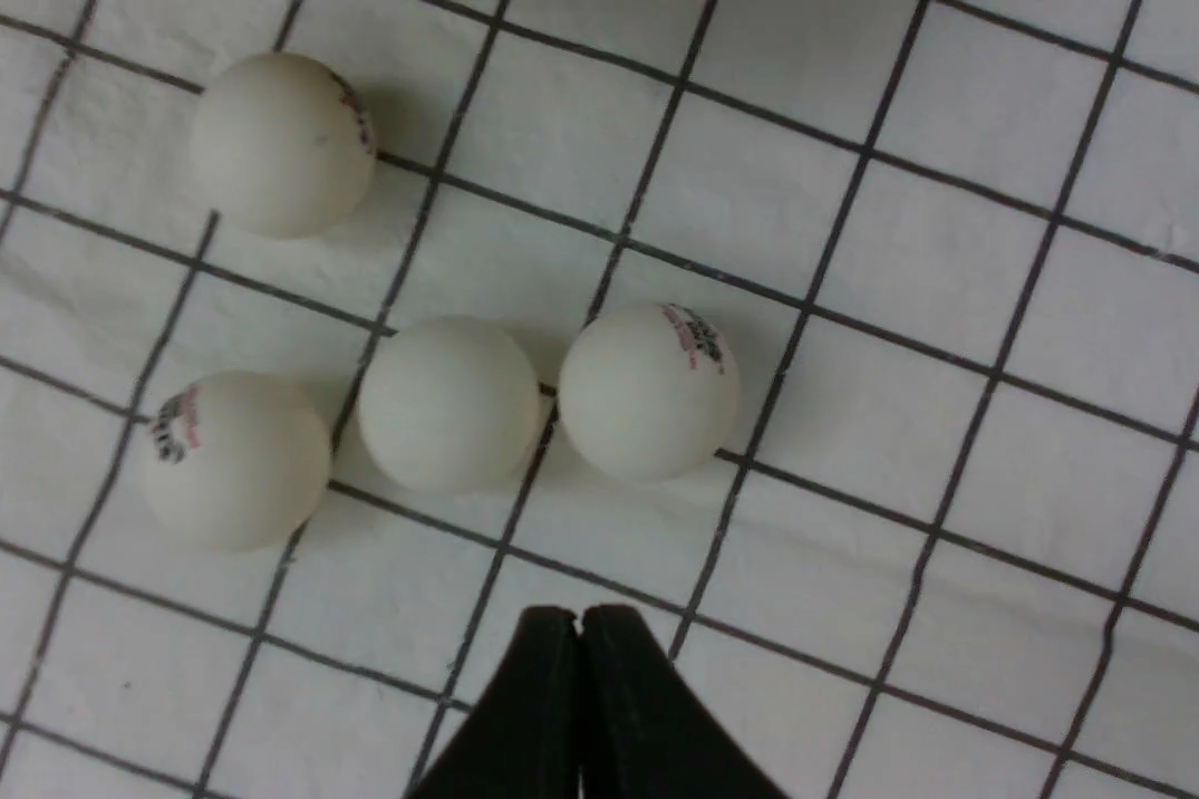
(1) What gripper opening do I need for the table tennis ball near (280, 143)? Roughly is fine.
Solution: I'd estimate 4 centimeters.
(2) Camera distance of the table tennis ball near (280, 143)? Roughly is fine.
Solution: Around 21 centimeters.
